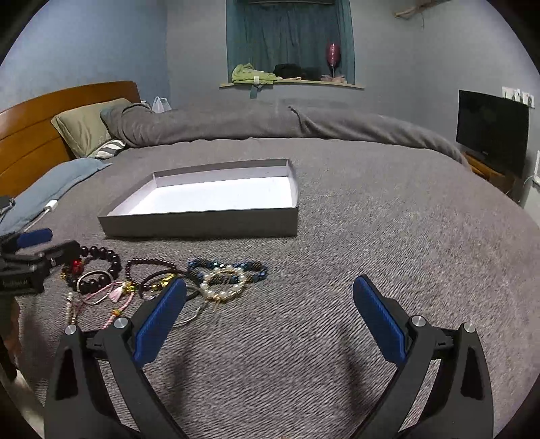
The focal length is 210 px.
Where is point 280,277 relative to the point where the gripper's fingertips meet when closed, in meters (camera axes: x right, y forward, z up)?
(0.011, 0.053, -0.014)

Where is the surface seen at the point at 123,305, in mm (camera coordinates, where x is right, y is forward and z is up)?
(-130, 143, -76)

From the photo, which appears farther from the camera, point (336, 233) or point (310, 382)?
point (336, 233)

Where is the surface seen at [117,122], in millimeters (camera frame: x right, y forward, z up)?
(-863, 863, 571)

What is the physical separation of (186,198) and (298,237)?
0.221 m

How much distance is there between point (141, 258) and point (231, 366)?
16.9 centimetres

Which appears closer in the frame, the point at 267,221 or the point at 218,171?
the point at 267,221

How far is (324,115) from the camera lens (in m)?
0.723

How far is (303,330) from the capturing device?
5.00 inches

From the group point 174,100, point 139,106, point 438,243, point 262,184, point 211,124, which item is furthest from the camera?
point 174,100

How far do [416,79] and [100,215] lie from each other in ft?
9.485

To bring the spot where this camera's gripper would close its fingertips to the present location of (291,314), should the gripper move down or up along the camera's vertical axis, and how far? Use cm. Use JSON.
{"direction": "down", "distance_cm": 3.1}

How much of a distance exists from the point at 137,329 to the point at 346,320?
0.423 feet

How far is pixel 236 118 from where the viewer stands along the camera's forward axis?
0.794 m

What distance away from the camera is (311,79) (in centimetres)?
199.3

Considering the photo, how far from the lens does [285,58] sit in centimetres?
219.6

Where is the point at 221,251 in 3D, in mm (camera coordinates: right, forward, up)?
(-50, 219, -32)

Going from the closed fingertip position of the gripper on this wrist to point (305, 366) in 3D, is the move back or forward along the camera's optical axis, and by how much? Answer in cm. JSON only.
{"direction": "back", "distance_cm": 2.2}

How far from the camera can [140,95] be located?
1472 millimetres

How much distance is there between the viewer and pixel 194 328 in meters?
0.132

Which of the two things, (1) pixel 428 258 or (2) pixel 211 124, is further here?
(2) pixel 211 124

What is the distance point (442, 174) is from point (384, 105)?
2.126m

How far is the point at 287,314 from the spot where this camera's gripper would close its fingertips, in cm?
3.6

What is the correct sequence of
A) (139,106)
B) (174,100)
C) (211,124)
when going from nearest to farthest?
(211,124), (139,106), (174,100)

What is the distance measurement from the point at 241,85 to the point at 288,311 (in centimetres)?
244.2

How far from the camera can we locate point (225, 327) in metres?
0.134

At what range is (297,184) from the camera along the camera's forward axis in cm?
28.1
